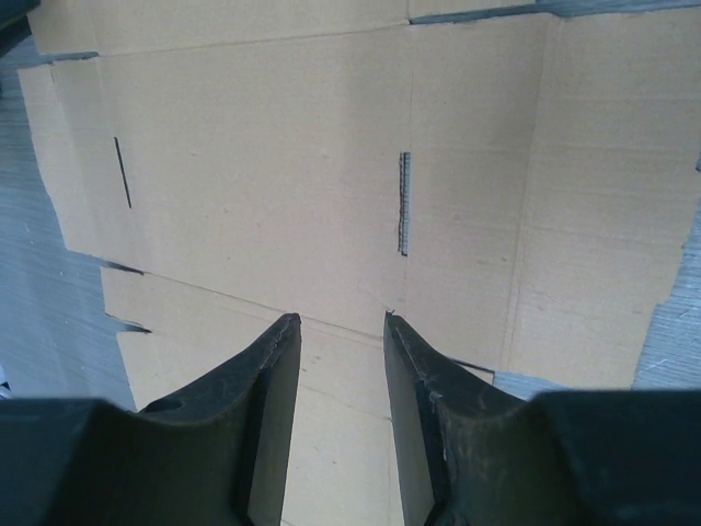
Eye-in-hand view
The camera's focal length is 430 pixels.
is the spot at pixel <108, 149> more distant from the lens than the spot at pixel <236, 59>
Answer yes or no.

Yes

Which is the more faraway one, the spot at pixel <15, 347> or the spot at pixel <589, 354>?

The spot at pixel <15, 347>

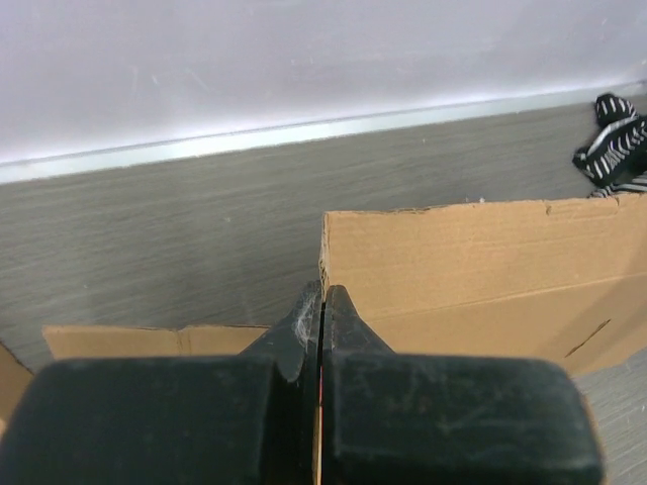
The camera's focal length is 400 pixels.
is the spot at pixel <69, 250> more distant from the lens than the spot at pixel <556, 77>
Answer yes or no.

No

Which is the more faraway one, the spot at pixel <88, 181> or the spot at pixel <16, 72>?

The spot at pixel <88, 181>

